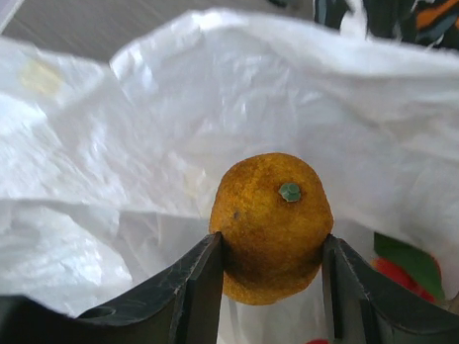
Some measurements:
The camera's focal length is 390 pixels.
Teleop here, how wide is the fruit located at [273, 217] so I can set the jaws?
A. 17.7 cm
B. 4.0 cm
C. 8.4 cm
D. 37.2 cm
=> B.
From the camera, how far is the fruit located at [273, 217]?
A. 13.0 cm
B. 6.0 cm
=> A.
